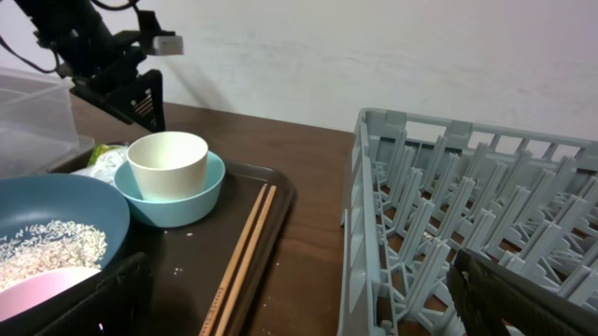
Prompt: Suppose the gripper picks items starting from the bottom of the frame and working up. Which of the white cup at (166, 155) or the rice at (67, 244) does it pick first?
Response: The rice.

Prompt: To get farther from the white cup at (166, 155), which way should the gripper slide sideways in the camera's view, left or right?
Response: Right.

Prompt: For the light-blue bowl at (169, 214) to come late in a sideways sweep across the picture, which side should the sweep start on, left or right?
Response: Right.

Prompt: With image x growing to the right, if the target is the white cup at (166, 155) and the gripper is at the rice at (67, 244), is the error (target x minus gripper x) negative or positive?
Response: Positive.

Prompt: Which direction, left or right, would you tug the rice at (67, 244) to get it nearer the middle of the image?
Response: Right.

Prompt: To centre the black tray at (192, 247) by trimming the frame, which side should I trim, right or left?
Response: Right.

